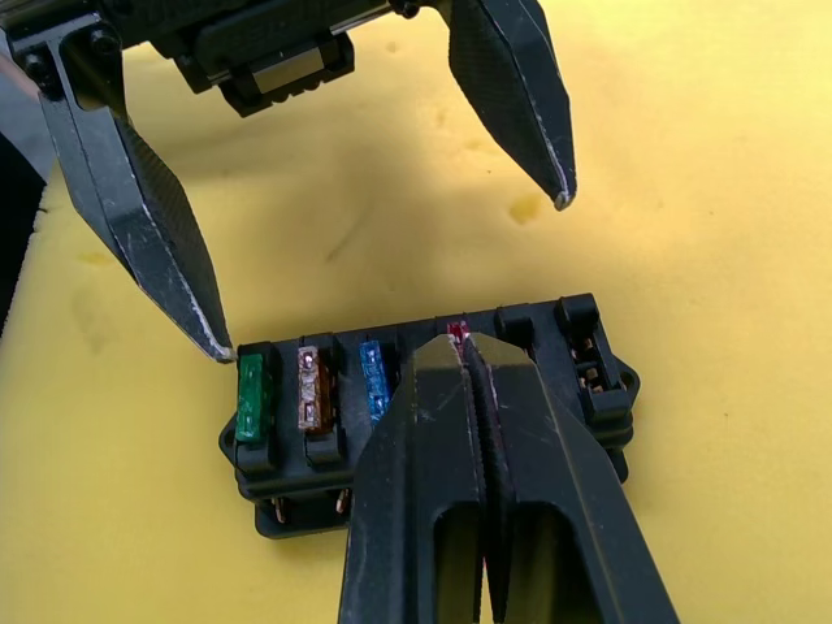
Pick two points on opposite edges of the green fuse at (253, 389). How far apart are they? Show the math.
Actual size ≈ 2.1 cm
Endpoints: (251, 440), (256, 353)
Size in pixels = √((256 − 251)² + (440 − 353)²) = 87 px
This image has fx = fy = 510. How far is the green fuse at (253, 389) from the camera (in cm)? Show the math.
Depth = focal length × actual size / size in pixels = 510 × 2.1 / 87 = 12.3 cm
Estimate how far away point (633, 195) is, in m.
0.175
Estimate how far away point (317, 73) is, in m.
0.141
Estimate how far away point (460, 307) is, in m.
0.160
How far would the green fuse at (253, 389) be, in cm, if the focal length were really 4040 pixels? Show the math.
Depth = focal length × actual size / size in pixels = 4040 × 2.1 / 87 = 97.5 cm
